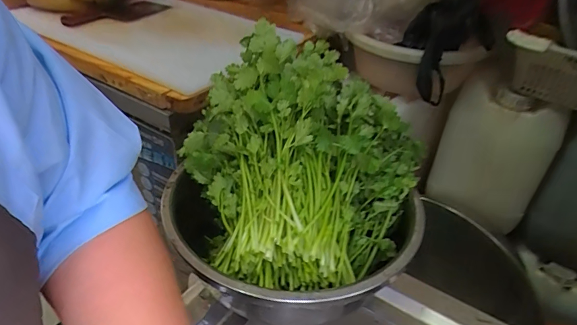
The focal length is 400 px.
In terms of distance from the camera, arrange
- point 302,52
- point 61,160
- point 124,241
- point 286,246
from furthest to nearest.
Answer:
point 302,52, point 286,246, point 124,241, point 61,160

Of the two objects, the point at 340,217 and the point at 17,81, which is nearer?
the point at 17,81

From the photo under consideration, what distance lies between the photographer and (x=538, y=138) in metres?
0.855

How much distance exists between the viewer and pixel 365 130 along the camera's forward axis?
48.0 centimetres

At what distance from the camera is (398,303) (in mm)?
470

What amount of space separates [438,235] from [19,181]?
0.808 meters

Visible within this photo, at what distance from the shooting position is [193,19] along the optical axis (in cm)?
110.0

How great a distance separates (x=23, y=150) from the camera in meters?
0.218

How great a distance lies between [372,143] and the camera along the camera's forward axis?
0.468m

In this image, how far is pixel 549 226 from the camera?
36.07 inches

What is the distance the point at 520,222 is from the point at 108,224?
95.0 centimetres

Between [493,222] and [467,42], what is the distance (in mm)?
476

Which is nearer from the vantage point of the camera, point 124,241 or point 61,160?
point 61,160

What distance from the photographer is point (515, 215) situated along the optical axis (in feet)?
3.198

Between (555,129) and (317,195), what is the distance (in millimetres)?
676

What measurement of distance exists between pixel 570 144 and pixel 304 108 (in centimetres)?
68.4

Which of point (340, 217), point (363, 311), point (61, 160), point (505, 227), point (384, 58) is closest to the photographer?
point (61, 160)

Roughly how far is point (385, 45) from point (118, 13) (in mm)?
674

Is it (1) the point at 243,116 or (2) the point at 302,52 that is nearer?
(1) the point at 243,116

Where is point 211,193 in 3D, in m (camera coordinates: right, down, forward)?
(-0.084, 0.033, 0.439)

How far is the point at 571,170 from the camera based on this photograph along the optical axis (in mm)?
836

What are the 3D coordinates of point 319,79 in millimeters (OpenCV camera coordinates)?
(31, -84, 408)

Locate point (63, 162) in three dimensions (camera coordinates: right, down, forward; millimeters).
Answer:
(-144, 0, 257)
